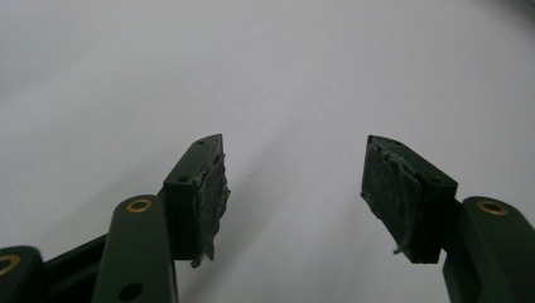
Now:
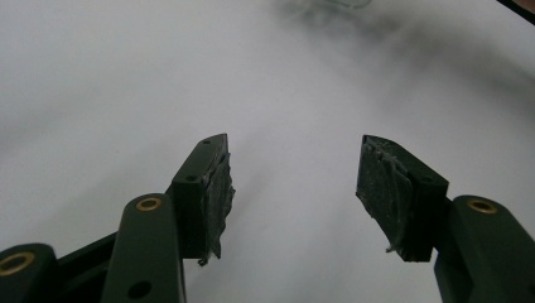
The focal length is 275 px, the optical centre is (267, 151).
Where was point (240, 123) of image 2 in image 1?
[231, 80]
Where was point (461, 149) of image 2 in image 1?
[469, 111]
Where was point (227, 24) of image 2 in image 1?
out of view
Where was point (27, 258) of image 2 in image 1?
on the gripper
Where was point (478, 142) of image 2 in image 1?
[490, 104]
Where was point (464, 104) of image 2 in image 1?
[475, 66]
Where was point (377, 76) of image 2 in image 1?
[379, 38]
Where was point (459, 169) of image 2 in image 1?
[467, 130]
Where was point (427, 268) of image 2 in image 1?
hidden
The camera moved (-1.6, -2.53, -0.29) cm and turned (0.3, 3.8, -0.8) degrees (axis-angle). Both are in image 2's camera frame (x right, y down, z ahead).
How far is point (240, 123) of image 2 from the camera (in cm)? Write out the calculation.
In image 1: (231, 80)
Lens distortion: small
Corrected for the turn = (231, 80) rotated by (-0.3, -3.8, 0.8) degrees = (213, 80)
Parallax in y = 80 - 123 = -43 px
Pixels from centre = 80 - 151 = -71 px
Depth = (focal length * move down - pixels from centre * move ahead) / parallax = (275 * (-2.53) - (-71) * (-0.29)) / (-43) = (-695.75 - 20.59) / (-43) = -716.34 / (-43) = 16.7 cm
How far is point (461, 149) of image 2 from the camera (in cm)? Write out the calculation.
In image 1: (469, 111)
Lens distortion: small
Corrected for the turn = (469, 111) rotated by (-0.3, -3.8, 0.8) degrees = (443, 117)
Parallax in y = 117 - 149 = -32 px
Pixels from centre = 117 - 151 = -34 px
Depth = (focal length * move down - pixels from centre * move ahead) / parallax = (275 * (-2.53) - (-34) * (-0.29)) / (-32) = (-695.75 - 9.86) / (-32) = -705.61 / (-32) = 22.1 cm
